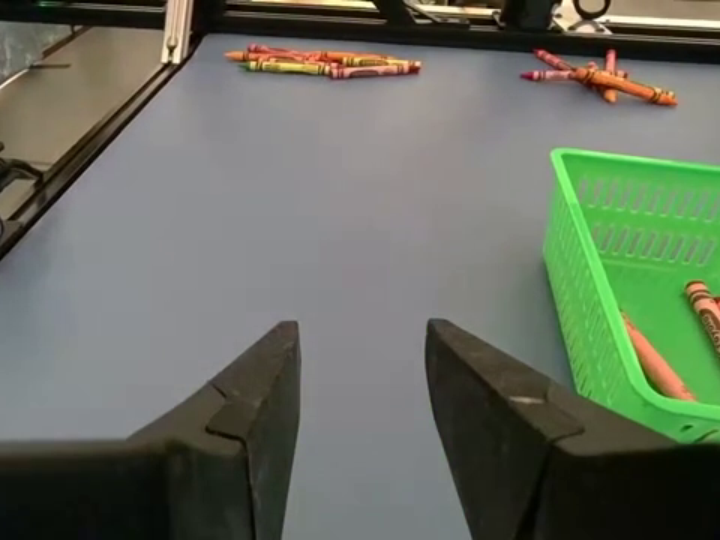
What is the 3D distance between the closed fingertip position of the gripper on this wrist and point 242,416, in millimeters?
49

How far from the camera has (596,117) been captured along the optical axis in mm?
429

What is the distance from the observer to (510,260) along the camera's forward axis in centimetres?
27.4

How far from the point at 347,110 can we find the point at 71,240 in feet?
0.80

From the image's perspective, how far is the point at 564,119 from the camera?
0.42 metres

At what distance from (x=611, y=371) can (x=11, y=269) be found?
0.27 meters

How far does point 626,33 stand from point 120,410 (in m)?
0.64

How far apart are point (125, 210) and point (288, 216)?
0.10 m

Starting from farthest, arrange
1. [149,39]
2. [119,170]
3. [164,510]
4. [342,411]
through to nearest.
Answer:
1. [149,39]
2. [119,170]
3. [342,411]
4. [164,510]

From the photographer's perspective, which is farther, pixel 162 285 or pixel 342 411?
pixel 162 285

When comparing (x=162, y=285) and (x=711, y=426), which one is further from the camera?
(x=162, y=285)

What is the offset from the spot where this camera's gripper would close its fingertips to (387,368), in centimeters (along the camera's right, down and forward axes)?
(1.1, 2.4, 10.2)

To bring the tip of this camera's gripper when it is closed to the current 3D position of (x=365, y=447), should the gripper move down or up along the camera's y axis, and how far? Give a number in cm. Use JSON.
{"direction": "down", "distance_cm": 4.8}

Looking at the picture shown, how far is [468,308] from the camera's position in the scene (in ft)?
0.80

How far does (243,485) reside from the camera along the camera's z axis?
0.06 meters

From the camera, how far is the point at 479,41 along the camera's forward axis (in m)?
0.55

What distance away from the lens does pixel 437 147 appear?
1.207 feet

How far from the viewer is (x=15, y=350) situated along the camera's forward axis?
199 millimetres

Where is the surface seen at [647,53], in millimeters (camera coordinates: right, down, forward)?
(309, -234, 553)

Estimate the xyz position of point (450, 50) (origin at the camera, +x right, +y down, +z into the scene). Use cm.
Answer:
(9.9, -24.2, 54.7)

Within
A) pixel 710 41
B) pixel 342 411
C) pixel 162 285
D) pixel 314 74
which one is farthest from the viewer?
pixel 710 41

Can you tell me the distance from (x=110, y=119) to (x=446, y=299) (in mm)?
299

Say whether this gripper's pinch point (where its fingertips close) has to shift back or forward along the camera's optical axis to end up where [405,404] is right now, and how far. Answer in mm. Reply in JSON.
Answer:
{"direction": "forward", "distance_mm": 89}

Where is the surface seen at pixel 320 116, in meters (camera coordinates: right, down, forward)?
(-0.033, -0.125, 0.396)

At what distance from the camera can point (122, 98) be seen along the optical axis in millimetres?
395

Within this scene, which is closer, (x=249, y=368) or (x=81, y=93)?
(x=249, y=368)

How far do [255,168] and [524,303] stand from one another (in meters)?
0.19
